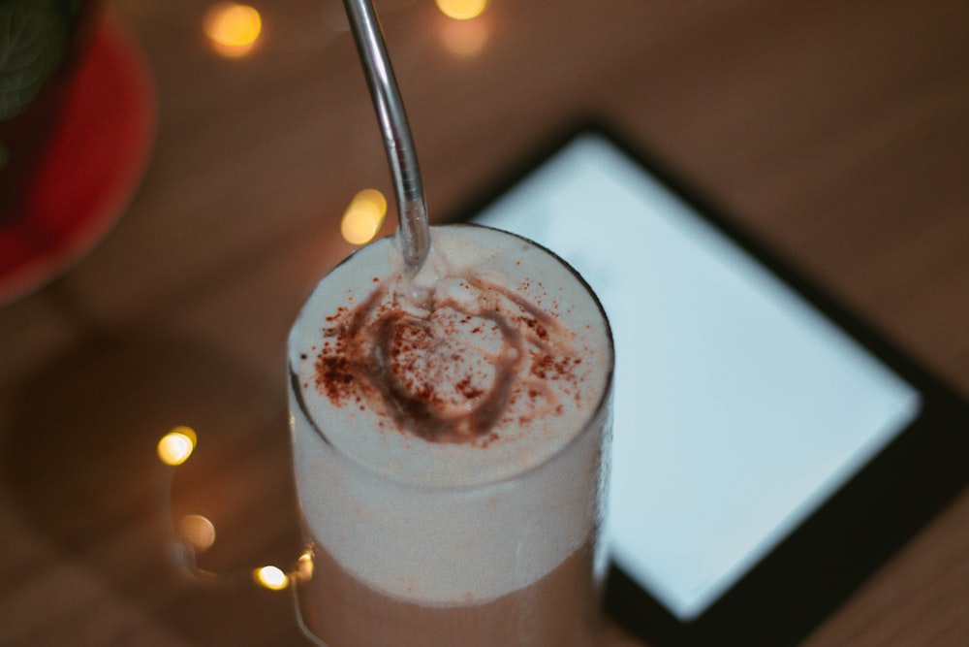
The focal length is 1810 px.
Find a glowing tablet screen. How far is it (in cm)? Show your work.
Pixel: (703, 375)
Edge pixels: (579, 139), (785, 534)
Apparent span = √((785 - 579)² + (534 - 139)²) = 445 px
True span ≈ 12.9 cm
Distance from the camera = focal length · true span / apparent span = 1810 · 12.9 / 445 = 52.5 cm
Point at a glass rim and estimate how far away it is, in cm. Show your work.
Pixel: (486, 484)
Edge pixels: (292, 400), (614, 365)
Apparent span = √((614 - 292)² + (400 - 365)²) = 324 px
True span ≈ 6.7 cm
Distance from the camera = focal length · true span / apparent span = 1810 · 6.7 / 324 = 37.4 cm
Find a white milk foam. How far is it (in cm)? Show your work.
Pixel: (452, 485)
Edge pixels: (422, 601), (489, 229)
Apparent span = √((489 - 422)² + (601 - 229)²) = 378 px
True span ≈ 8.0 cm
Distance from the camera = focal length · true span / apparent span = 1810 · 8.0 / 378 = 38.3 cm
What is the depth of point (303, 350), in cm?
38.5
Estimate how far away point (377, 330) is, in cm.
39.0
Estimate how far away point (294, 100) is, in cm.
58.1
